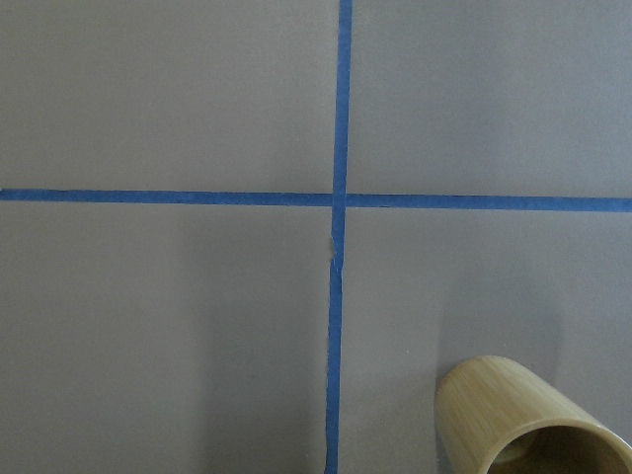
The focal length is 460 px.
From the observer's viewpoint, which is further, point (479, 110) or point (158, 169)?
point (158, 169)

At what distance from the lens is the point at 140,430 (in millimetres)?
366

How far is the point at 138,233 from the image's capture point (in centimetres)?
36.8

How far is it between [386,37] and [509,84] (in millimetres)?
99

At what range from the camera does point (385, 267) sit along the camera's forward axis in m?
0.35

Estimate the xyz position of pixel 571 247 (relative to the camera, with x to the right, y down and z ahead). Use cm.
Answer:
(18.7, 0.9, 33.6)

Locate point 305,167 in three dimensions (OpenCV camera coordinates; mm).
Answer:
(-9, -53, 356)

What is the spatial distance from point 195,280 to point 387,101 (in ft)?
0.68

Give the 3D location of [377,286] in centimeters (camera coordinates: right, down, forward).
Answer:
(4.6, 3.9, 34.9)

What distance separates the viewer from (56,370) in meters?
0.37

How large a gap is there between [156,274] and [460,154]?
10.05 inches

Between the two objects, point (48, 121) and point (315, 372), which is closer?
point (315, 372)

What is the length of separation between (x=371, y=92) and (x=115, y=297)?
262 mm

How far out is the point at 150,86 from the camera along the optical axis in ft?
1.21

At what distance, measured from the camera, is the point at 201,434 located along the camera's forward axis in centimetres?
36.1

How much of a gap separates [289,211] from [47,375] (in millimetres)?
241

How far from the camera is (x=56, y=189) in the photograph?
376mm

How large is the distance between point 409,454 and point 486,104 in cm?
27.1

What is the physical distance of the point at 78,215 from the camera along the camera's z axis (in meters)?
0.37

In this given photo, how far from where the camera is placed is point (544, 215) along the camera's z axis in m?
0.34
